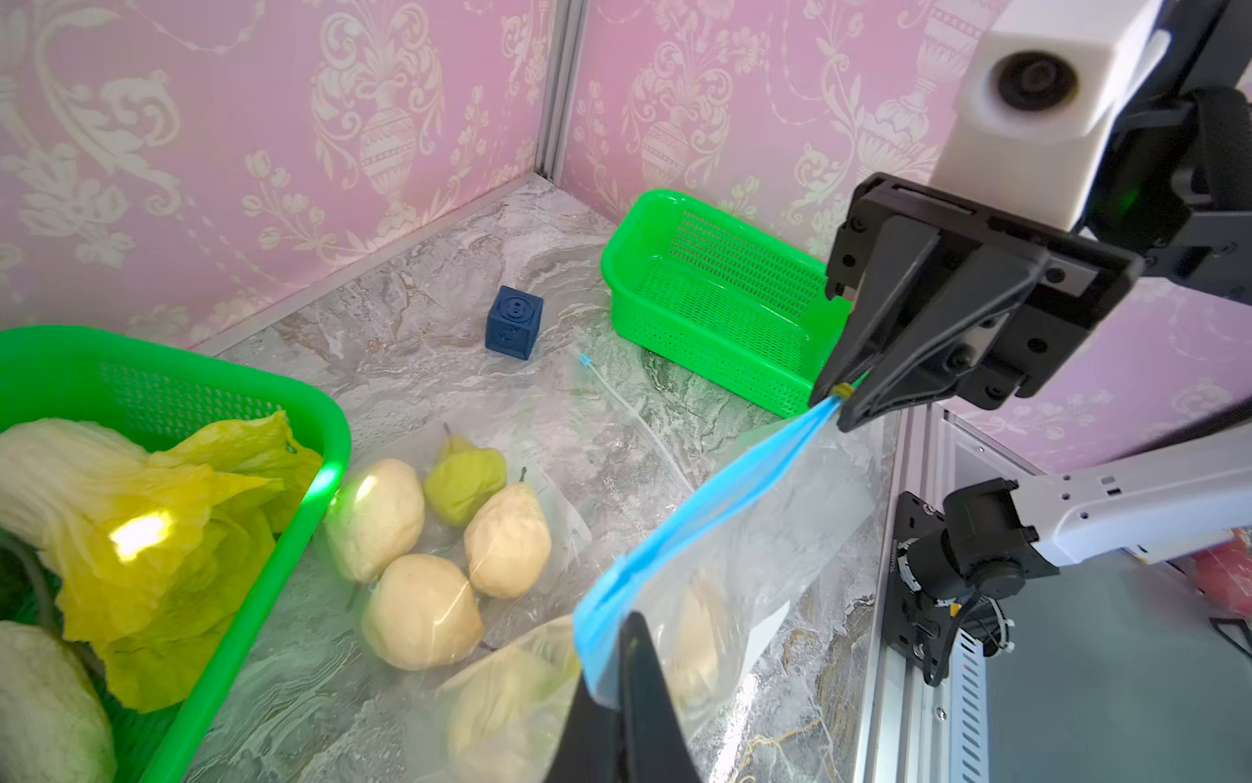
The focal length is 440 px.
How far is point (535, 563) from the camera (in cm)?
36.5
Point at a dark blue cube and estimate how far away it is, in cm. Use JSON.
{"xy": [515, 314], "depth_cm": 51.4}
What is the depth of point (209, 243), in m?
0.414
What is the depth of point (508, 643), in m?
0.370
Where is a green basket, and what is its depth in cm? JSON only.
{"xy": [719, 295], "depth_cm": 71.8}
